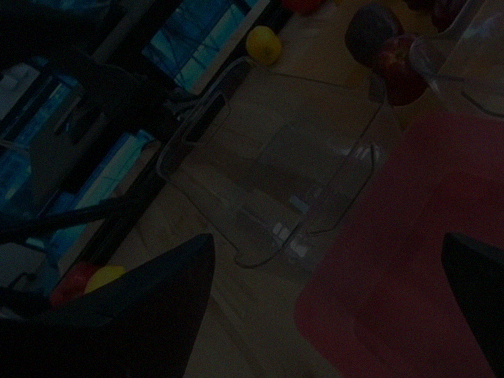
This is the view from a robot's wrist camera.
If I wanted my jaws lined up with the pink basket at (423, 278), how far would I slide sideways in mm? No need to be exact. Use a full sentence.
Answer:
Taken left-right from the claw, the pink basket at (423, 278) is located 83 millimetres to the right.
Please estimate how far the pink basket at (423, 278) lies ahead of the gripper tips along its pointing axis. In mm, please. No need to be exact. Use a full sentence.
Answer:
Counting only the direction the gripper points, the pink basket at (423, 278) is ahead of the jaw tips by 130 millimetres.
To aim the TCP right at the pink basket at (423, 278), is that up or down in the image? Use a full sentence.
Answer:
From the wrist cam's viewpoint, getting the tool on the pink basket at (423, 278) means going down.
